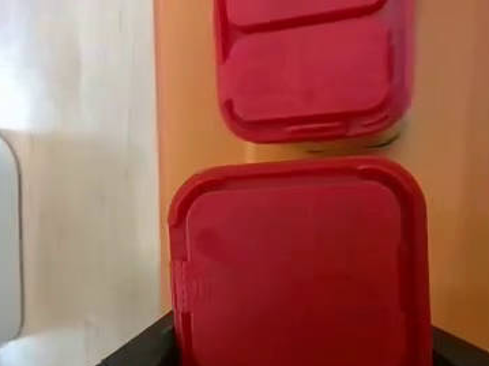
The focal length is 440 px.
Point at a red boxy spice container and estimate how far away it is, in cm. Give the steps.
Location: (300, 276)
Endpoints: (178, 333), (428, 321)
Apparent size = √((428 − 178)² + (333 − 321)²) = 250 px
Physical size ≈ 4.5 cm
Depth = focal length × physical size ÷ apparent size = 440 × 4.5 ÷ 250 = 7.9 cm
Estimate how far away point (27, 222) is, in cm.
24.3
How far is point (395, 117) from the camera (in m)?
0.11
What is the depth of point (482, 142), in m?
0.17
